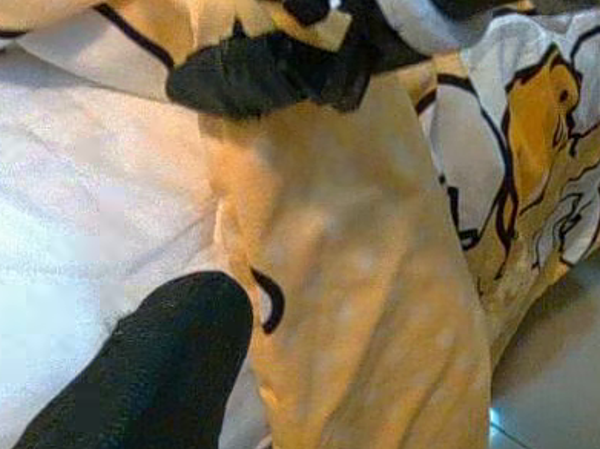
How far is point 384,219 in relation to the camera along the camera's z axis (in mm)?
296

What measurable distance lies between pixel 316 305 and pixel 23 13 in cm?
19.4

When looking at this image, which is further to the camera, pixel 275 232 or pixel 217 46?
pixel 275 232

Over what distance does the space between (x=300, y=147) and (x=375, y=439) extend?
7.19 inches

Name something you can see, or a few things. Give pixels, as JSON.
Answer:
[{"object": "pale tiled floor", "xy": [562, 363]}]

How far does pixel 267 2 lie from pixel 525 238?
382 mm

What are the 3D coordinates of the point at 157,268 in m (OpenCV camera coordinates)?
(-0.065, 0.021, 0.298)

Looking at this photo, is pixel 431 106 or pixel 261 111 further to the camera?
pixel 431 106

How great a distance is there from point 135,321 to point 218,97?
0.500 feet

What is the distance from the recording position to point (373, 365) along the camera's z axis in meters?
0.323

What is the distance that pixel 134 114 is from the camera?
1.097 feet

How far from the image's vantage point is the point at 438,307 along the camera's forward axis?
33.2cm

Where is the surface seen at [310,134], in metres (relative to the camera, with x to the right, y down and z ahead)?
(0.005, -0.037, 0.261)

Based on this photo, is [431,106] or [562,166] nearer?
[431,106]

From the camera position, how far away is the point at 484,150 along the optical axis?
0.381 m

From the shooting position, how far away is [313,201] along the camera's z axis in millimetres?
272

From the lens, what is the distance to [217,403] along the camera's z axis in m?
0.089

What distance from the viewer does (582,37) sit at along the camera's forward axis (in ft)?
1.552
